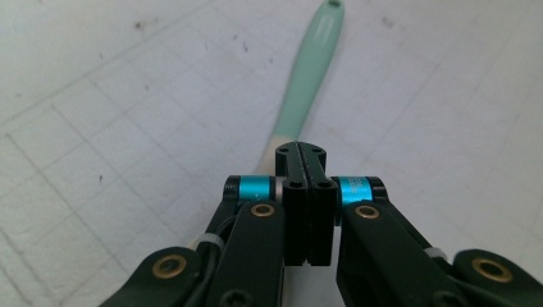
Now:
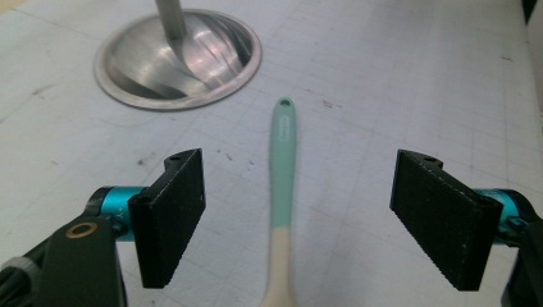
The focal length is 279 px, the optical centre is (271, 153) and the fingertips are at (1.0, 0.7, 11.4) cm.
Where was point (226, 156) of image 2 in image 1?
[242, 45]
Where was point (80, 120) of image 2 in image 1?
out of view
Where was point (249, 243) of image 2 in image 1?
[238, 147]
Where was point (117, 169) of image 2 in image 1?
[109, 25]
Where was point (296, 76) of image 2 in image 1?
out of view
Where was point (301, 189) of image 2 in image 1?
[323, 106]
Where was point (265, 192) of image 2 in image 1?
[277, 96]
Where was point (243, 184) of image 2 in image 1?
[253, 81]
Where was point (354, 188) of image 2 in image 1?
[392, 124]
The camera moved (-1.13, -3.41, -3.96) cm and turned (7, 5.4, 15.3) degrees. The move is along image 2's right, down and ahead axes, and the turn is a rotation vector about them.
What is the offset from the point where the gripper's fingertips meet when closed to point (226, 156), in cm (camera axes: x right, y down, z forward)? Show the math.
Same point in image 1: (242, 45)
Lens distortion: small
With the camera's turn undone = (242, 45) rotated by (-7, -5.4, -15.3) degrees = (194, 95)
Disparity in y = 95 - 156 = -61 px
Pixels from centre = 95 - 153 = -58 px
Depth = (focal length * move down - pixels from centre * move ahead) / disparity = (279 * (-3.41) - (-58) * (-3.96)) / (-61) = (-951.39 - 229.68) / (-61) = -1181.07 / (-61) = 19.4 cm
Right of the camera = (x - centre x) * depth / focal length = (226 - 271) * 19.4 / 279 = -3.1 cm
Down from the camera = (y - centre y) * depth / focal length = (156 - 153) * 19.4 / 279 = 0.2 cm
From the fingertips = (right, down, depth) - fingertips = (-3.1, 0.2, 19.4) - (1.0, 0.7, 11.4) = (-4.1, -0.5, 8.0) cm
If I closed now, would that point be between the fingertips? no
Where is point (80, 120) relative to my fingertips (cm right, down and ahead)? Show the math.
Same point in image 1: out of view, so can't triangulate
Depth by eye: about 20.6 cm
Right of the camera: about -14.3 cm
Down from the camera: about -2.5 cm
From the fingertips = (right, down, depth) - fingertips = (-14.3, -2.5, 20.6) - (1.0, 0.7, 11.4) = (-15.3, -3.2, 9.2) cm
If I closed now, would that point be between the fingertips? no
